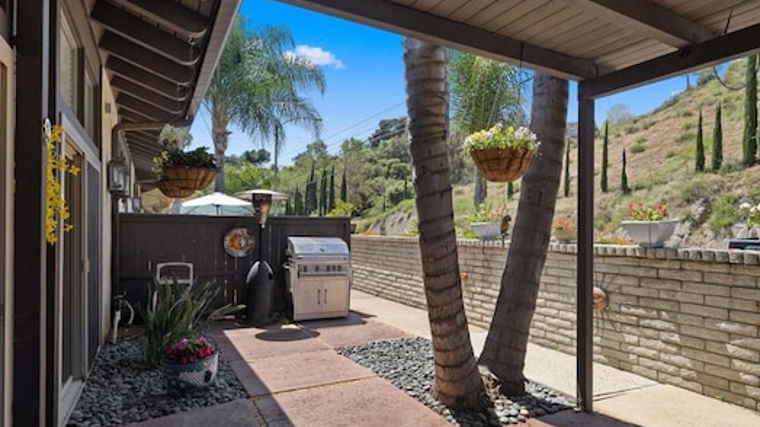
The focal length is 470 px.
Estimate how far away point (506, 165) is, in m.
2.916
